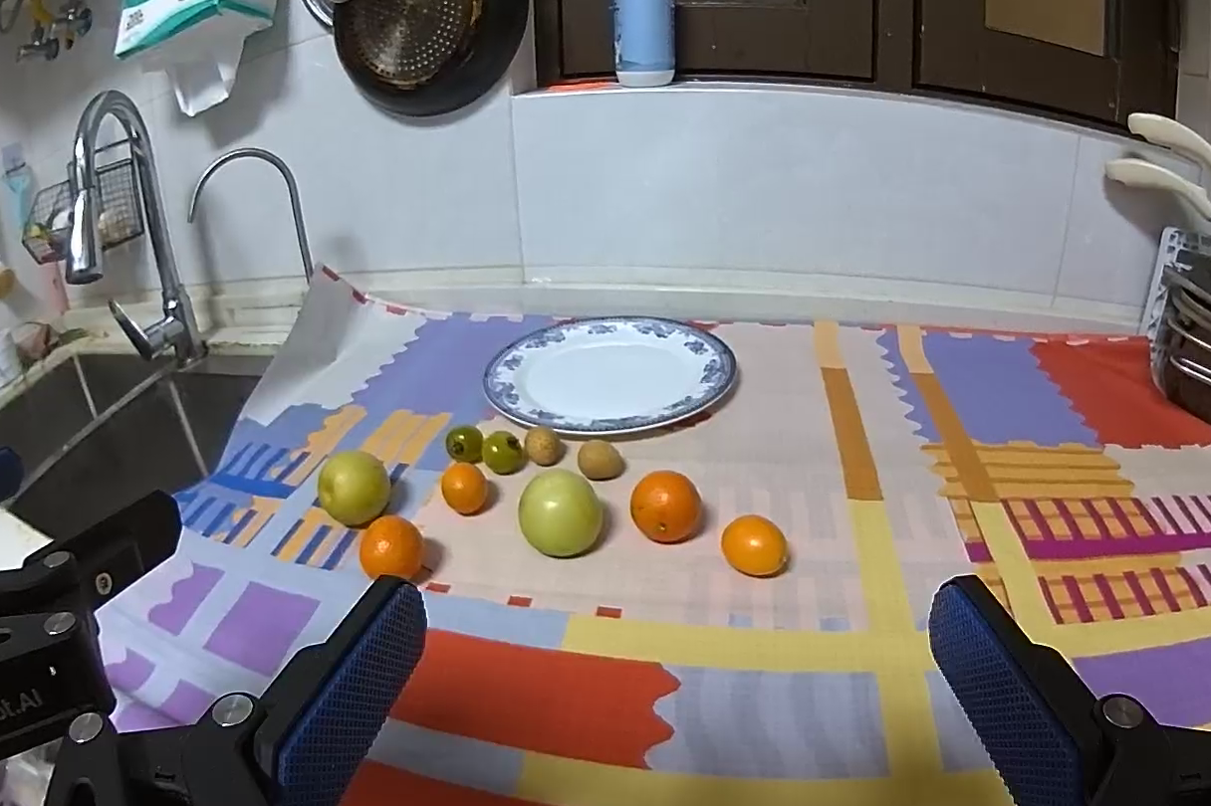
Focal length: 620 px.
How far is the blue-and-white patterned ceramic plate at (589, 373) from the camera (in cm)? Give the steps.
Physical size ≈ 21.6 cm
Edge pixels: (484, 381), (735, 370)
Apparent size = √((735 - 484)² + (381 - 370)²) = 251 px
Distance from the camera = focal length · physical size / apparent size = 620 · 21.6 / 251 = 53.4 cm
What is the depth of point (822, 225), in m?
0.58
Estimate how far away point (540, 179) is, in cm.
58.9
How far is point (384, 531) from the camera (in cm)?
30.6
